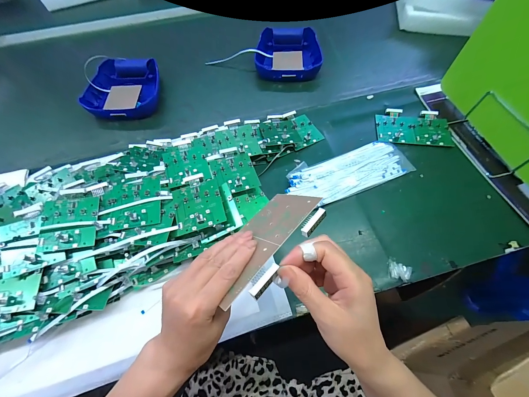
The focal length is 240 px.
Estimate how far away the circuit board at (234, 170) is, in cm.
44.3
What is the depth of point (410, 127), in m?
0.526
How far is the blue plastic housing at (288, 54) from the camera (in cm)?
66.2
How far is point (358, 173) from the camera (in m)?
0.467
